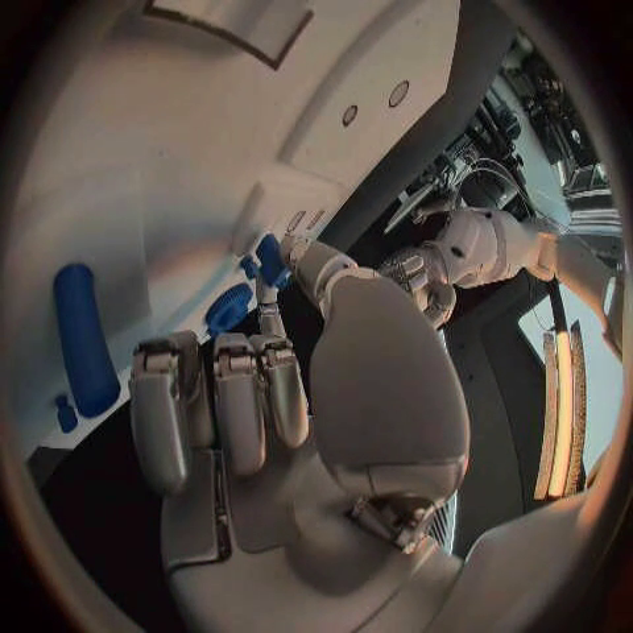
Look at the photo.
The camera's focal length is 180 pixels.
1. Hey, which is nearer the camera, point (210, 290) or point (292, 141)?
point (292, 141)
2. Point (443, 182) is how far from the camera?
1024 mm
3. depth of point (388, 141)
143 mm
4. Find the depth of point (285, 223).
143 mm
5. camera to point (379, 131) distance pls
116 mm
6. Distance of point (169, 212) from camera < 23 mm? Answer yes or no.
no
7. I want to know how far point (379, 131) is from point (169, 212).
162 mm
